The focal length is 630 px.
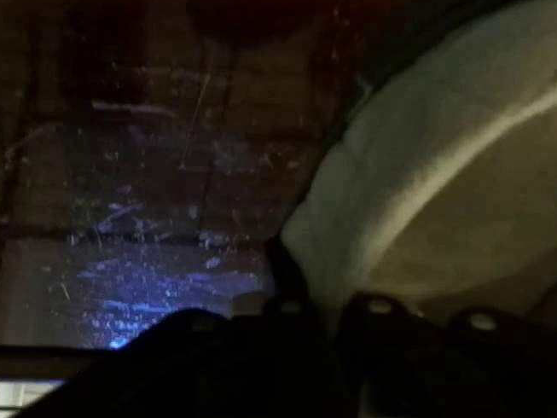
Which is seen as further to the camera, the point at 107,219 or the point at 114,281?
the point at 114,281

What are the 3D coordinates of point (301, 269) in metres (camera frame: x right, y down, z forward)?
(0.005, 0.014, 0.147)

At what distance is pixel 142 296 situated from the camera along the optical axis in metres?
0.466

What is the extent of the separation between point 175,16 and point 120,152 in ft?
0.311

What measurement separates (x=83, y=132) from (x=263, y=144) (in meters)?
0.101

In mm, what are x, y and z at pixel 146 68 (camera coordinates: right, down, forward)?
(-66, -70, 307)

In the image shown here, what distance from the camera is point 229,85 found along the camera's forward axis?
32.1 centimetres

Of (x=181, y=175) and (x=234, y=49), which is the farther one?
(x=181, y=175)

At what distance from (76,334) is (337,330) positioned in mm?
416

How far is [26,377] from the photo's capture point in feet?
0.752

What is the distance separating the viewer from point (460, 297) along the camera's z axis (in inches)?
6.81

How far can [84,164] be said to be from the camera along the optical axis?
1.159 ft

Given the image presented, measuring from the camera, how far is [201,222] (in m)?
0.404

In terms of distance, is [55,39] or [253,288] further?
[253,288]

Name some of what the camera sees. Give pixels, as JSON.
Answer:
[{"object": "slide", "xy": [365, 210]}]

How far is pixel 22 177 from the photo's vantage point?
0.357 metres

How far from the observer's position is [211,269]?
17.52 inches
